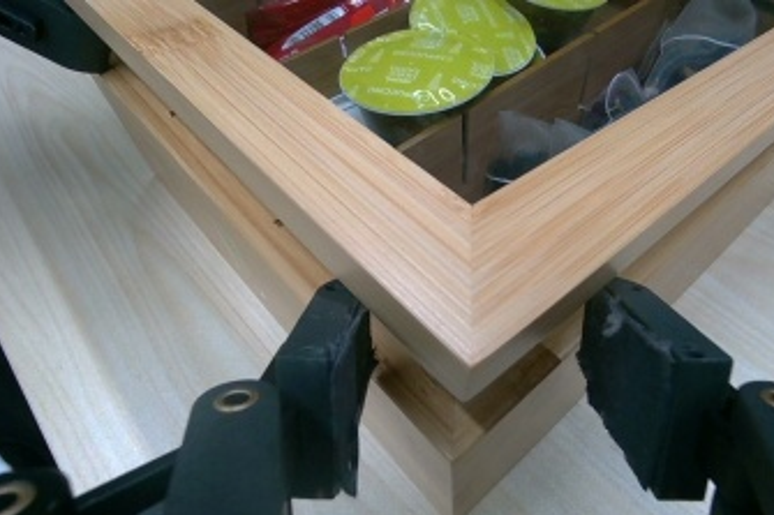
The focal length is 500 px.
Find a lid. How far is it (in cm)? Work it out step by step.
Location: (414, 72)
Endpoints: (340, 72), (490, 72)
Apparent size = 490 − 340 = 150 px
True size ≈ 5.2 cm
Depth = focal length × true size / apparent size = 500 × 5.2 / 150 = 17.3 cm
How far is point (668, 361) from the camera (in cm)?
6.9
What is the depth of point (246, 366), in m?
0.20
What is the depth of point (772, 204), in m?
0.24
